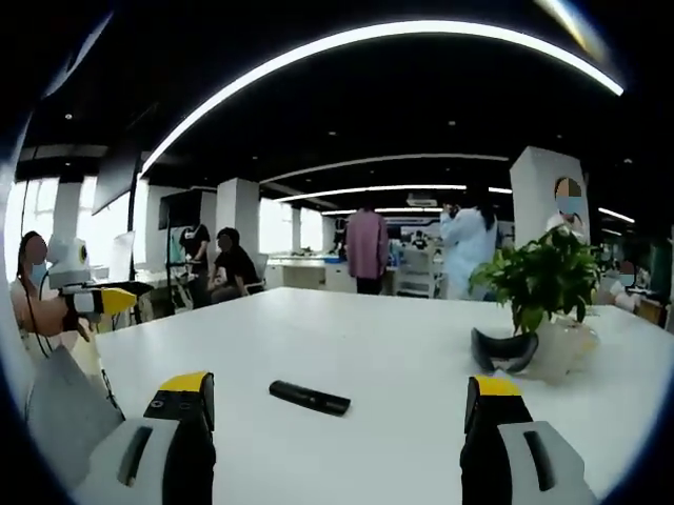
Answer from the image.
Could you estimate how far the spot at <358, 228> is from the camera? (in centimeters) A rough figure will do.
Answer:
Depth: 214cm.
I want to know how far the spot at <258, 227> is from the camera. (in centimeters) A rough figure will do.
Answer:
Depth: 406cm.
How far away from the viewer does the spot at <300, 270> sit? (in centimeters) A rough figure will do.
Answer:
It's about 344cm away.
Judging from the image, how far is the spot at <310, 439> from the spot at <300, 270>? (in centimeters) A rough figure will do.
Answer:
Close to 325cm.
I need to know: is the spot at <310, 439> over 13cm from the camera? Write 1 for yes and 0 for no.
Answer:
1
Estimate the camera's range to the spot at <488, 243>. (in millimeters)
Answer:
It's 1319mm away.
